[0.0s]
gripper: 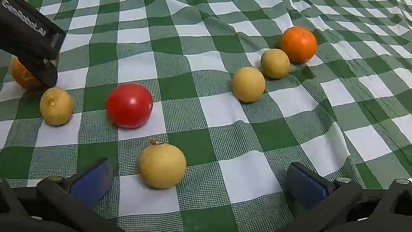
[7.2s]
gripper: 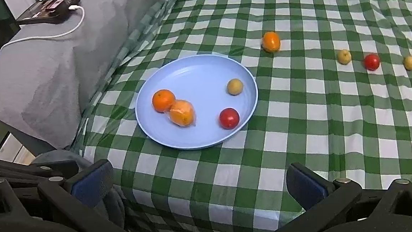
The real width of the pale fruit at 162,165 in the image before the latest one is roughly 2.6 cm.
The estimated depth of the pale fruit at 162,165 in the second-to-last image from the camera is 13.5 cm.
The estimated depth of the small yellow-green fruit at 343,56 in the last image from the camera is 43.5 cm.
